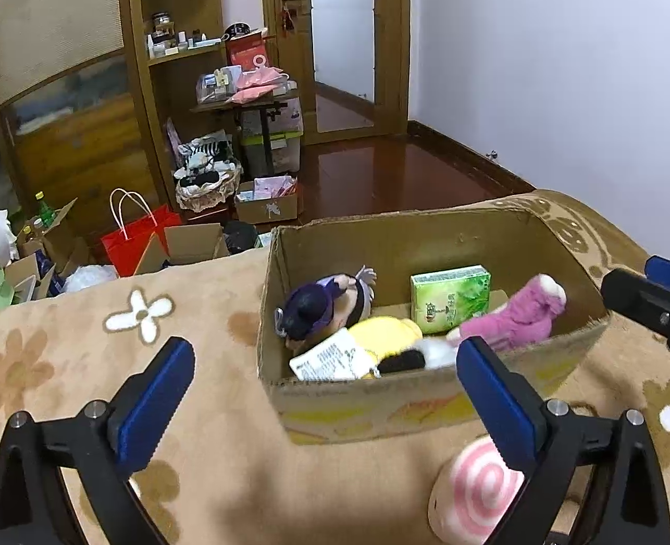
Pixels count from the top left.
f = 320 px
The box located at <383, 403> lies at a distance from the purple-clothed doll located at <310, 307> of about 80mm.
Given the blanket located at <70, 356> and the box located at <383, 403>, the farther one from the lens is the blanket.
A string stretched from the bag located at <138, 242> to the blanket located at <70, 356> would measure 492mm.
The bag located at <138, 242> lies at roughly 692mm from the camera.
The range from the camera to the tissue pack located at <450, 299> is 266mm.
